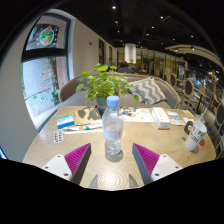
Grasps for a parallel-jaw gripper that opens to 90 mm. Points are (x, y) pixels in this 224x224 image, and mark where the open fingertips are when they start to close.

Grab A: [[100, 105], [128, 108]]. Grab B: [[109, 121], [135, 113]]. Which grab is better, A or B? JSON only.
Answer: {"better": "A", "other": "misses"}

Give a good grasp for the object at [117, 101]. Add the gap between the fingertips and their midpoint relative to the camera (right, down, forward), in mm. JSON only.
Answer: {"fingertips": [[102, 110], [124, 110]], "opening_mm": 55, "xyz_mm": [2, -3, 223]}

